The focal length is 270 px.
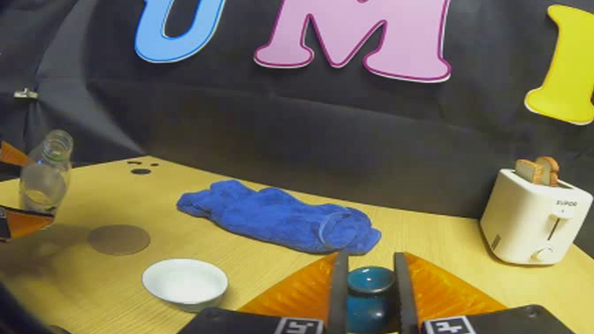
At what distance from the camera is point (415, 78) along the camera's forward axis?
40.4 cm

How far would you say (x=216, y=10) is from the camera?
18.72 inches

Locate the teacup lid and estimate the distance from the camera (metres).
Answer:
(371, 279), 0.115 metres

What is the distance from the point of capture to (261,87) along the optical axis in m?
0.512

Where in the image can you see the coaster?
[118, 239]

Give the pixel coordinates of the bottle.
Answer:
(46, 180)

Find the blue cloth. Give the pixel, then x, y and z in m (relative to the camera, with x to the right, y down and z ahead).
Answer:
(279,217), at (-0.030, 0.091, 0.424)

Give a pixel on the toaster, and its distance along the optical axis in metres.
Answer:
(536, 217), 0.249 metres

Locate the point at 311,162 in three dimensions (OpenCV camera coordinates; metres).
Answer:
(0.029, -0.011, 0.540)

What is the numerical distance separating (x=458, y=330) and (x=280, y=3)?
57.0 cm

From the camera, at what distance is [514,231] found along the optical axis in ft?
0.912

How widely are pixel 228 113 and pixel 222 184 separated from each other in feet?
0.587

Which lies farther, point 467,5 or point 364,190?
point 364,190

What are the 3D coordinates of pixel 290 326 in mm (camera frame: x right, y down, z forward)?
(-6, 55, 68)

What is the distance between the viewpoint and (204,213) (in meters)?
0.414

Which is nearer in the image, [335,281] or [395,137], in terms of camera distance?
[335,281]

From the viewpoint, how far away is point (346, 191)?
1.771ft

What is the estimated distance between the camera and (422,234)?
1.343ft

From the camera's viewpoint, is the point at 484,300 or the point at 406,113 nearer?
the point at 484,300

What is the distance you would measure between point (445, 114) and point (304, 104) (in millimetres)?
261

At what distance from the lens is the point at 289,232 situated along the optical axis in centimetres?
37.3

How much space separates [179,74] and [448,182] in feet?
2.211
